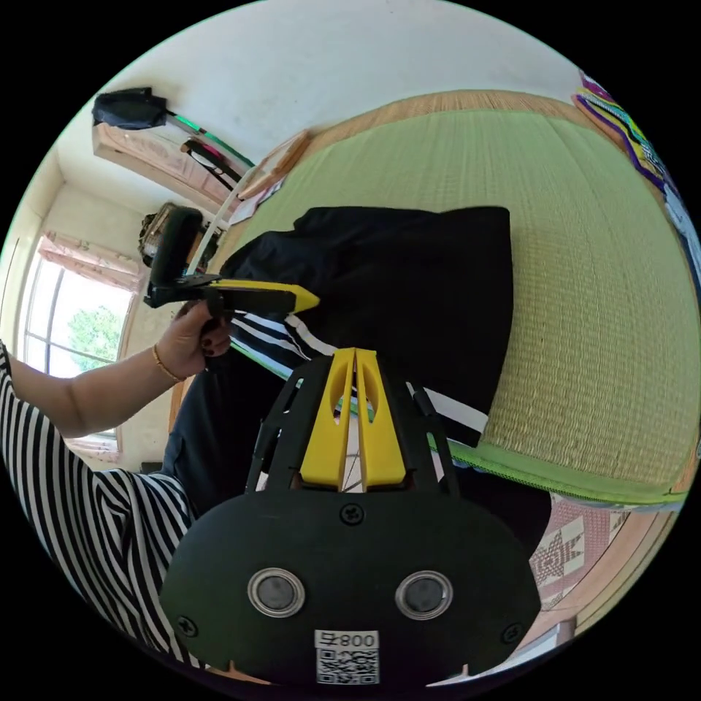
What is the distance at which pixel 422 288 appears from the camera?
24.7 centimetres

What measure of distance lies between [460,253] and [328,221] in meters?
0.309

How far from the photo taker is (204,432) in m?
0.381

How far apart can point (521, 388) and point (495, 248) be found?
17.1 centimetres

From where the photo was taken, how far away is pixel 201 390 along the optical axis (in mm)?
457

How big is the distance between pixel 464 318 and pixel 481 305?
27 millimetres

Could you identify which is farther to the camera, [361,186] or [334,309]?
[361,186]

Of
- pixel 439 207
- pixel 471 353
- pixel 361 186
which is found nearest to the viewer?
pixel 471 353

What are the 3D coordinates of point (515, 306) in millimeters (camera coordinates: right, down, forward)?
(203, -62, 205)

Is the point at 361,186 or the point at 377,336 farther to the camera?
the point at 361,186

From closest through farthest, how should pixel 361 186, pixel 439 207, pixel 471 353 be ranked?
pixel 471 353, pixel 439 207, pixel 361 186

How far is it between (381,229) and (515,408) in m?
0.329

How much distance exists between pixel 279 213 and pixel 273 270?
15.52 inches

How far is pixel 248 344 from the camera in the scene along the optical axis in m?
0.436

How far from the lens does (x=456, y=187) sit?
0.933 feet

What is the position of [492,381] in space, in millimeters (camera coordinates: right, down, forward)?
(148, 27, 188)

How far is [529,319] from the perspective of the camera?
7.59 inches

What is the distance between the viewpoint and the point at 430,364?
22.3cm

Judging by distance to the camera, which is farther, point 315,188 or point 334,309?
point 315,188

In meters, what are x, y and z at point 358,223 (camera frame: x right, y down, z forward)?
(0.009, -0.256, 0.347)

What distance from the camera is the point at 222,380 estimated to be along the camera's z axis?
0.487m

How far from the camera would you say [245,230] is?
2.678 ft

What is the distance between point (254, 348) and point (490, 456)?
0.459 metres
